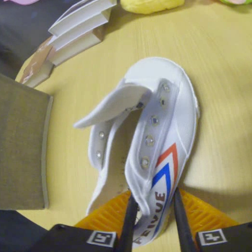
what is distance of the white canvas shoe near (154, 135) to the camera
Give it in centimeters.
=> approximately 13.5 centimeters
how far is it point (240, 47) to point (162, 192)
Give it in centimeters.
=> approximately 24.7 centimeters
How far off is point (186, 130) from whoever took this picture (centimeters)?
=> approximately 14.2 centimeters
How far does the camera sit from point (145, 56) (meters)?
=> approximately 0.242 meters
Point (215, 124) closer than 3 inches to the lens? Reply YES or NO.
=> NO
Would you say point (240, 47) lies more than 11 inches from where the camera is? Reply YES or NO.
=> NO
